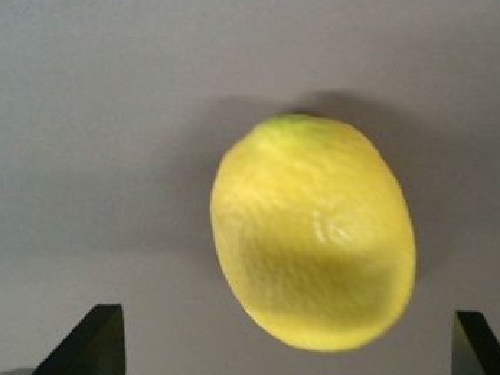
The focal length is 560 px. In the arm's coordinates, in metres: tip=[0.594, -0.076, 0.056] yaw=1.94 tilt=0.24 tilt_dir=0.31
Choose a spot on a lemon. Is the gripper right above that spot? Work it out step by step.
Lemon: pixel (311, 227)
Spot straight below the gripper: (291, 320)
Gap right in the picture ≈ 0.007 m
Gap up in the picture ≈ 0.033 m
Picture right, in the arm's axes = (cos(yaw), sin(yaw)) = (cos(1.94), sin(1.94)) = (-0.361, 0.933)
Picture up, in the arm's axes = (-sin(yaw), cos(yaw)) = (-0.933, -0.361)
Move = gap right × picture right + gap up × picture up = 0.007 × (-0.361, 0.933) + 0.033 × (-0.933, -0.361) = (-0.033, -0.005) m
New position = tip + move = (0.594, -0.076) + (-0.033, -0.005) = (0.561, -0.081) m
Distance to move = √((-0.033)² + (-0.005)²) = 0.033 m
Lined up (within 0.02 m)? 0.033 ≥ 0.02, so no
